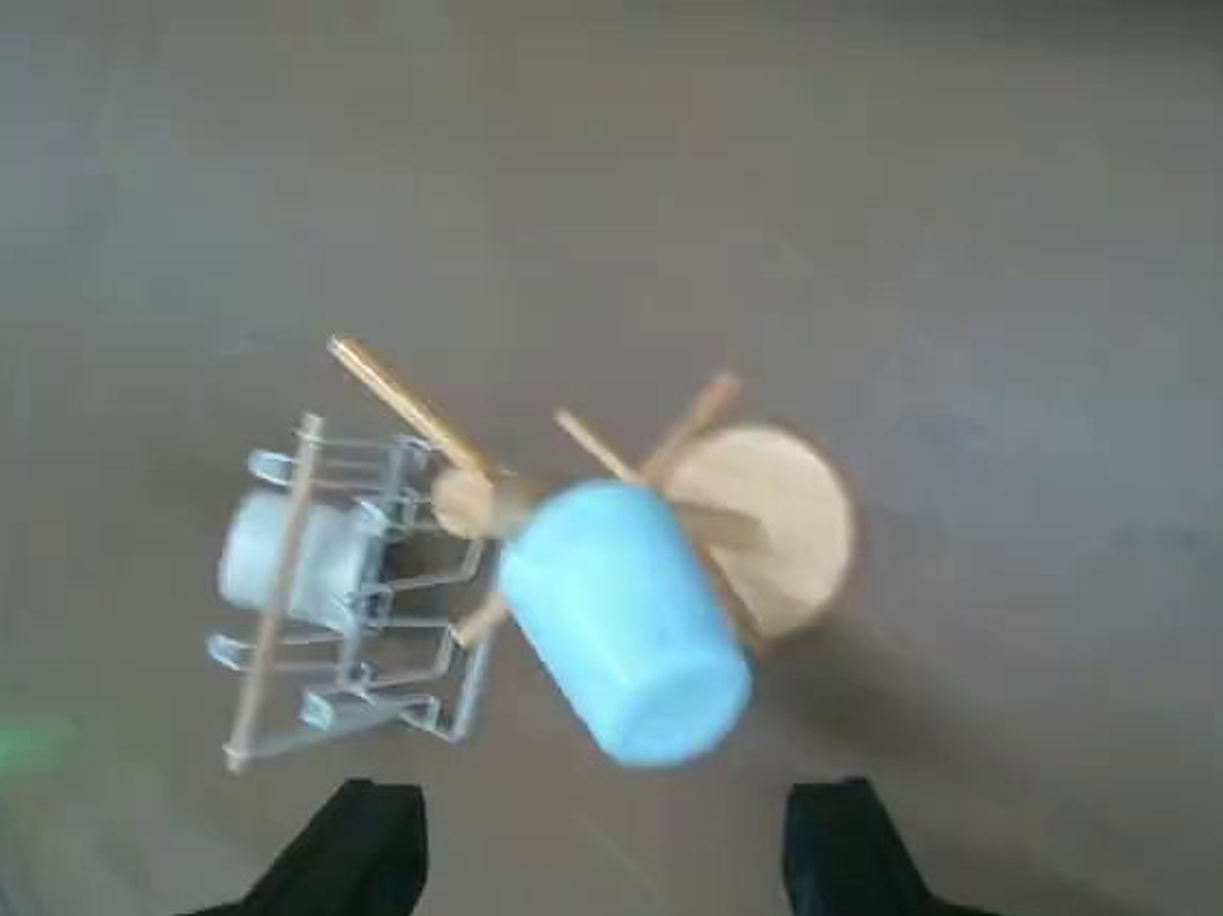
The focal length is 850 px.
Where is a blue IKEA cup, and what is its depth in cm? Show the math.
Location: (606, 588)
Edges: (557, 497), (696, 753)
Size in pixels = √((696 - 557)² + (753 - 497)²) = 291 px
Real size ≈ 10.5 cm
Distance = focal length × real size / size in pixels = 850 × 10.5 / 291 = 30.7 cm
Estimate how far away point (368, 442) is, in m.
0.75
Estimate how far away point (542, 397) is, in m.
0.68
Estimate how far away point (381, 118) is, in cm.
75.1
